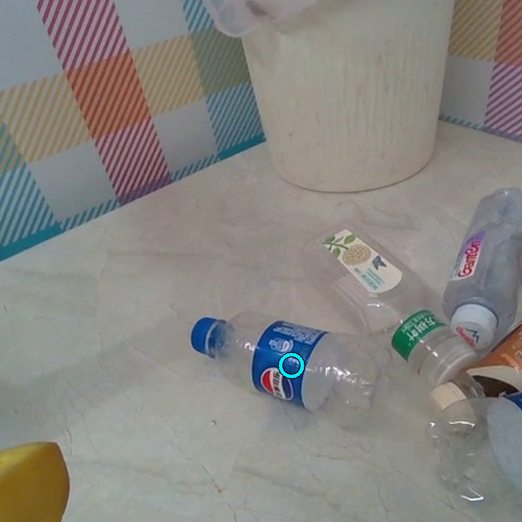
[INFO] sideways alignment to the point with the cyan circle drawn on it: 0.2 centimetres to the left
